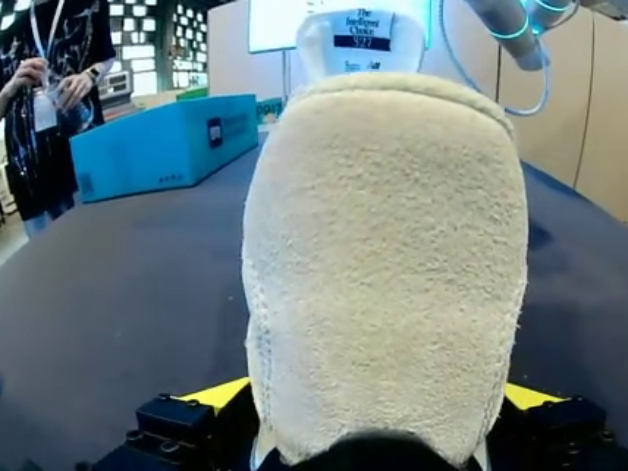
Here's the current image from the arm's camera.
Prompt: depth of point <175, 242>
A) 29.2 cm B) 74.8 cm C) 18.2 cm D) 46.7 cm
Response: A

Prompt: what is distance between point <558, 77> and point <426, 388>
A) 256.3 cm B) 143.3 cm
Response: A

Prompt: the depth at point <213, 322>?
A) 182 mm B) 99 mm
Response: A

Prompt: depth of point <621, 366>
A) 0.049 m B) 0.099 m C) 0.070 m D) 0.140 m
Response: B

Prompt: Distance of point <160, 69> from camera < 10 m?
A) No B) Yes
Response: B

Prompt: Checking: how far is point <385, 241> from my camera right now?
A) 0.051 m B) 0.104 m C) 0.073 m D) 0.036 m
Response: A

